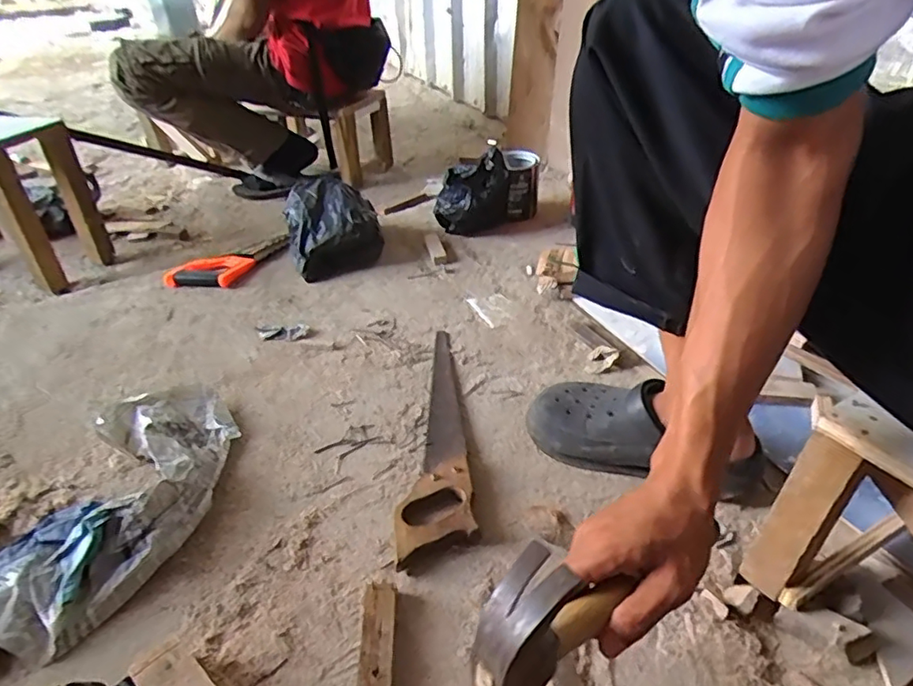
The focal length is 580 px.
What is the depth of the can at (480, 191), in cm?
124.4
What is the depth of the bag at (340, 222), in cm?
117.4
